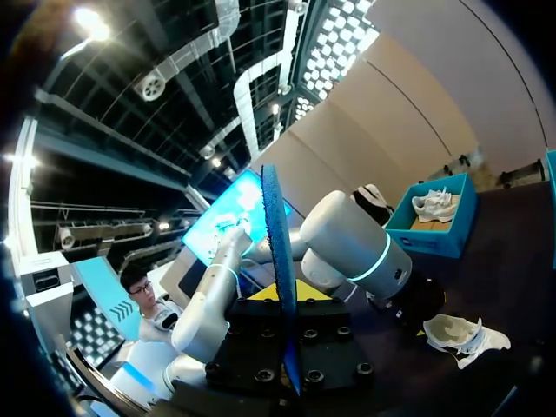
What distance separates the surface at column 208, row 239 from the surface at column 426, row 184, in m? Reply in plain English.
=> Roughly 1.85 metres.
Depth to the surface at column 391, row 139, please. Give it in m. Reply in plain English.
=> Looks like 2.06 metres.
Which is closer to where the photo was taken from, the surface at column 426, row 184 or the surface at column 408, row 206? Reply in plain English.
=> The surface at column 426, row 184 is nearer the lens.
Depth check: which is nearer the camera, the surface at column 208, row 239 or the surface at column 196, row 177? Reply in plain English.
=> The surface at column 208, row 239 is in front.
